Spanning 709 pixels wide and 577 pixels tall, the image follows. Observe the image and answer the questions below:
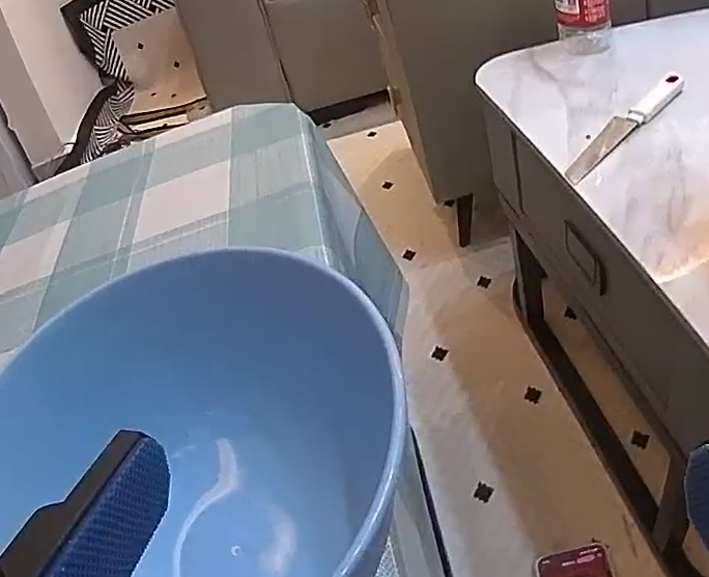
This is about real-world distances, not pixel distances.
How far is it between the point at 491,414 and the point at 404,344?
0.599 ft

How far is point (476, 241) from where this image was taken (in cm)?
103.4

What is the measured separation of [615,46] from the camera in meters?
0.672

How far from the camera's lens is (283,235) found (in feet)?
1.283

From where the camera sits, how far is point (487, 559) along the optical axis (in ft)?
2.078

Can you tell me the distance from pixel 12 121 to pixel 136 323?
5.598 feet

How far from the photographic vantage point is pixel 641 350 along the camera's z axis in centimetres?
46.3

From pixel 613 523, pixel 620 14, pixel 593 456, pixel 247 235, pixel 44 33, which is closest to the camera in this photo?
pixel 247 235

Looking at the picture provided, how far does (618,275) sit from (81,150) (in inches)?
66.46

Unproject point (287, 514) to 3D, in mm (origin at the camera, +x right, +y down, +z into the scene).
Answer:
(-26, 84, 226)

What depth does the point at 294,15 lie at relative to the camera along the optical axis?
51.10 inches

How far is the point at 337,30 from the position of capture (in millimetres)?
1329

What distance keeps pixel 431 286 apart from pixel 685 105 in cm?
51.6

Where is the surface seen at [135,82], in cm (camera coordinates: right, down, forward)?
(-79.4, -71.7, 208.4)

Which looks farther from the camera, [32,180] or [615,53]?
[32,180]

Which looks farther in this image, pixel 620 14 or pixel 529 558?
pixel 620 14

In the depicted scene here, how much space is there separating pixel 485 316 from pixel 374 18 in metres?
0.492

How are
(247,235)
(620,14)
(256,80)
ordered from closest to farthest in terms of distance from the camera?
(247,235) → (620,14) → (256,80)

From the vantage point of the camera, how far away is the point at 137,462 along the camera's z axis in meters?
0.106

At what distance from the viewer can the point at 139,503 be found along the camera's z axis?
0.344ft

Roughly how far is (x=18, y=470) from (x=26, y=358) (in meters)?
0.044

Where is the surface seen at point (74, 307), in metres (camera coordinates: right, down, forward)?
(-0.113, 0.008, 0.238)
